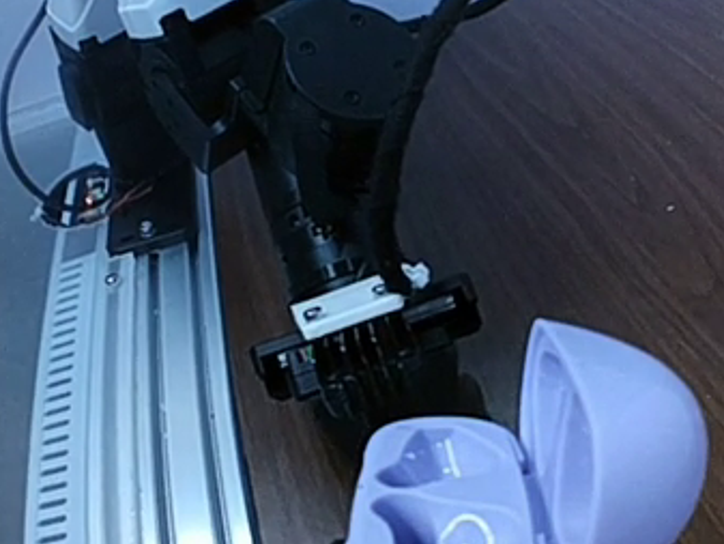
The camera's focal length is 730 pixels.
The point at (329, 512) is how far from the camera? Use millimetres. Reply in plain English. 338mm or so.
From where this photo was taken, how far away is the point at (720, 508)? Use millimetres. Reply in plain English. Depth: 291mm.
Measure how much further back the point at (153, 239) is relative to the point at (56, 499). Use millimetres. Reply in plain English. Something like 133mm.
Tell me how far into the scene the point at (24, 418) sits, measured from the camera. Use millimetres. Reply in plain English. 413mm.
Which one is closer up, the point at (61, 192) or the point at (267, 446)? Reply in plain English. The point at (267, 446) is nearer the lens.
Estimate the true distance between the point at (720, 508) and the point at (61, 192). Use millimetres. Reply in plain English. Best guess: 538mm.
